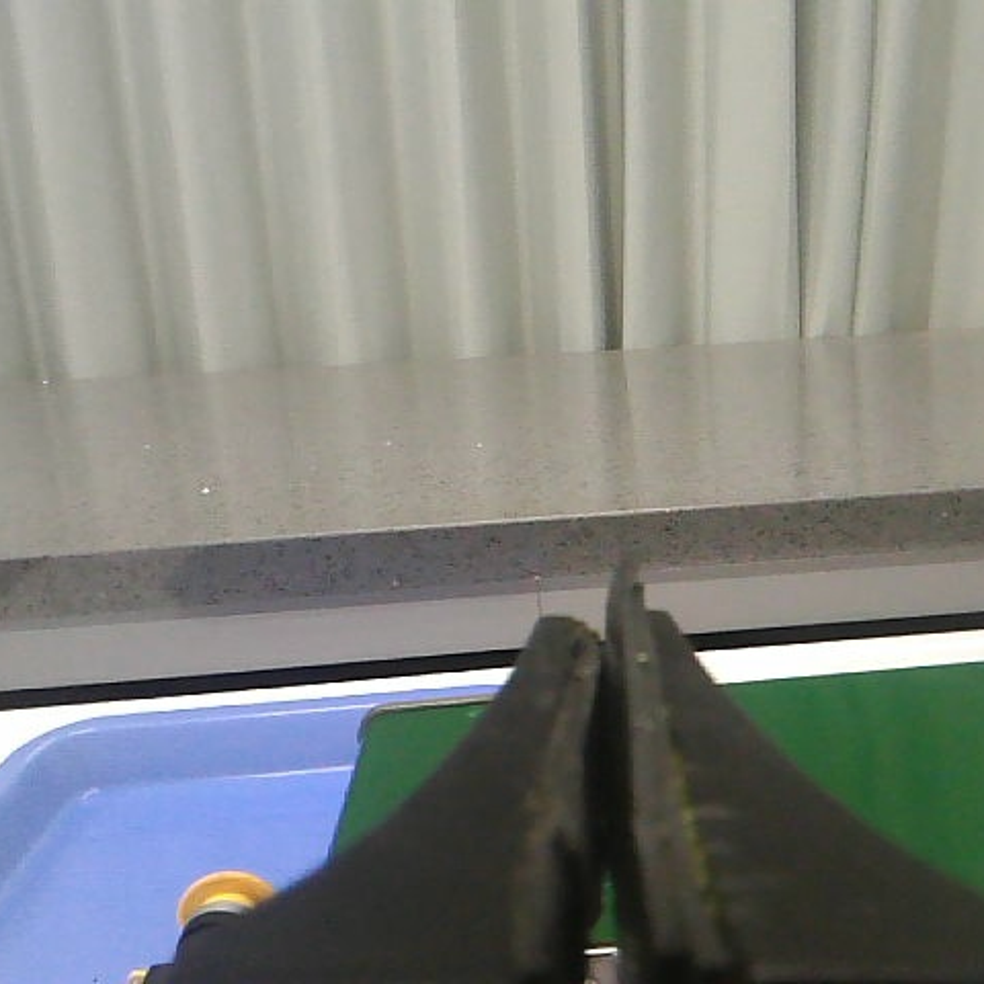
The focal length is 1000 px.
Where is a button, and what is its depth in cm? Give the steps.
Position in the image: (224, 896)
Edges: (178, 907), (264, 880)
Apparent span = √((264 - 178)² + (907 - 880)²) = 90 px
Physical span ≈ 3.3 cm
Depth = focal length · physical span / apparent span = 1000 · 3.3 / 90 = 36.7 cm
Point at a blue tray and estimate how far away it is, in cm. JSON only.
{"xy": [91, 821], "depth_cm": 48.4}
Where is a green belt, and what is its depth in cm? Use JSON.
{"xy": [970, 759], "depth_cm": 37.9}
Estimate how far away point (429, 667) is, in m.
0.628
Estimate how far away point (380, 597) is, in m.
0.606
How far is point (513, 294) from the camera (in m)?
1.191
